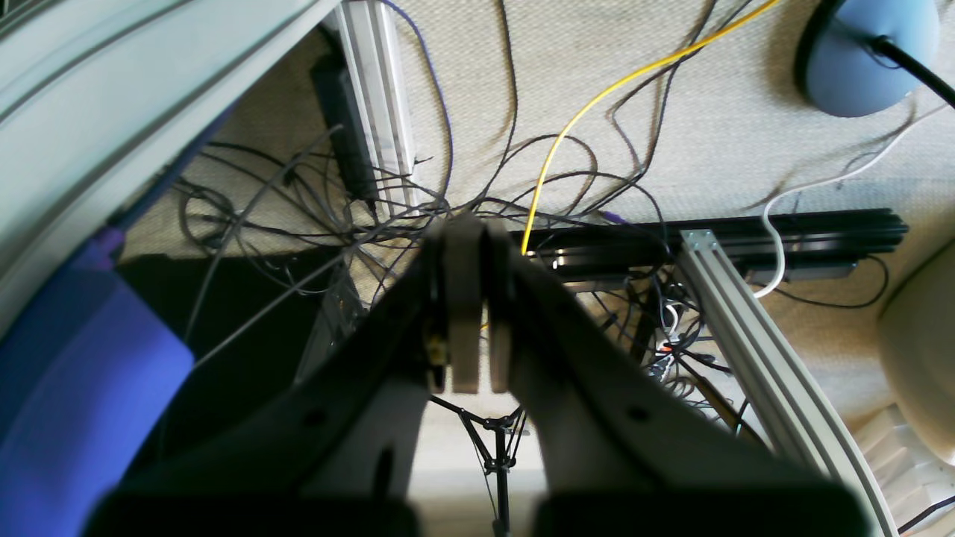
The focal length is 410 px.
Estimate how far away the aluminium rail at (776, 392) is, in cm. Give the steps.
Real span ~ 8.9 cm
Edges: (753, 408), (808, 372)
Apparent span = sqrt((808 - 753)**2 + (408 - 372)**2) = 66 px
Depth = focal length * real span / apparent span = 410 * 8.9 / 66 = 55.3 cm
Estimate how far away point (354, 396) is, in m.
0.063
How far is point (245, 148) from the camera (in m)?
0.671
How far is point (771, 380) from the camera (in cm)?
53.9
